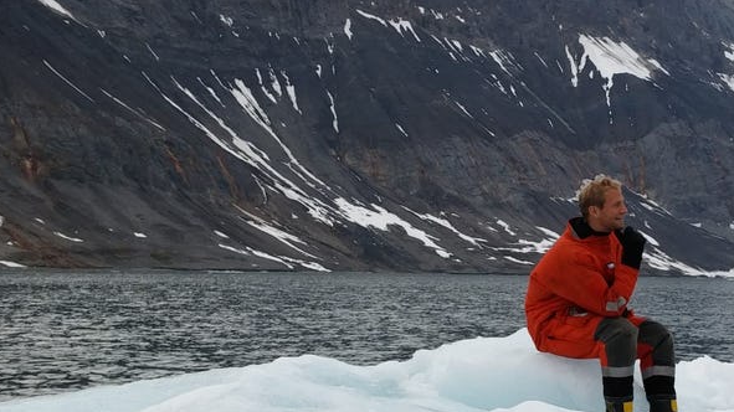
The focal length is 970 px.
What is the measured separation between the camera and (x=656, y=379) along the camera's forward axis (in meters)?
10.2

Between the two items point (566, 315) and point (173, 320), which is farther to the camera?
point (173, 320)

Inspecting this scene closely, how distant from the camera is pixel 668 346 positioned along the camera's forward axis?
10.1 meters

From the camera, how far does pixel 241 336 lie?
51453 millimetres

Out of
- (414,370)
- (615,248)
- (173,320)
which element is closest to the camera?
(615,248)

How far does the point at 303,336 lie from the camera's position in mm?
52065

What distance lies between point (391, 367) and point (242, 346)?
32.3 metres

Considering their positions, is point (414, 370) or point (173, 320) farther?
point (173, 320)

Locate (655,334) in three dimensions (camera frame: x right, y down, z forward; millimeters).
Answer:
(3113, 1390, 10176)

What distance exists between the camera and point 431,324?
61.9 meters

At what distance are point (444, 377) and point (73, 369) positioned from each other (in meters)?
26.2

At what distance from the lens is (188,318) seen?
62.1 metres

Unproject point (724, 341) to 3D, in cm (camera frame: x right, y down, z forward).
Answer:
(2090, 795, 5448)

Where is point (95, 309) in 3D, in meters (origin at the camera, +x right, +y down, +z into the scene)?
(-17.93, 7.08, 68.26)

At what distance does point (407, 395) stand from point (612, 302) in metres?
3.81

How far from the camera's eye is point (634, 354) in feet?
33.9

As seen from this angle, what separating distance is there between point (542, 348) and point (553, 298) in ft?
2.88

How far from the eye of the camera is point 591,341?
1145cm

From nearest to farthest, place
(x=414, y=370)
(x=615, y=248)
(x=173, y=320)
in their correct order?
(x=615, y=248)
(x=414, y=370)
(x=173, y=320)

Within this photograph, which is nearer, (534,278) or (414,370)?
(534,278)

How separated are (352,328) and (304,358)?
44.3 meters

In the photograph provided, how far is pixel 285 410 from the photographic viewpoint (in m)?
10.7

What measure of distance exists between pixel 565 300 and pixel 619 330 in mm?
1149
